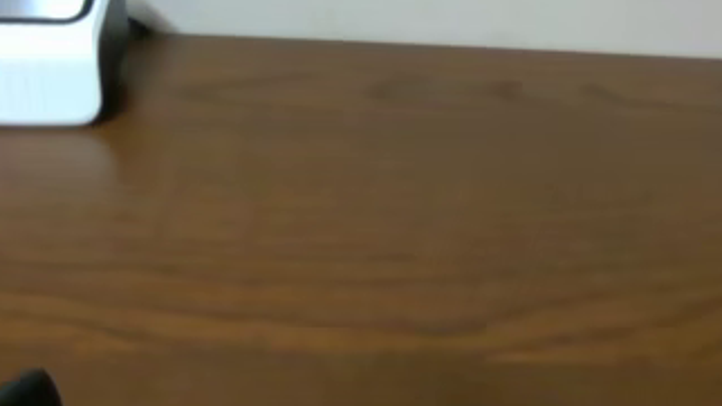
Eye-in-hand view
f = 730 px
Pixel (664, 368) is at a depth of 320 millimetres.
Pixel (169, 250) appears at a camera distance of 383 millimetres.
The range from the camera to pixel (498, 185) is 437 millimetres.
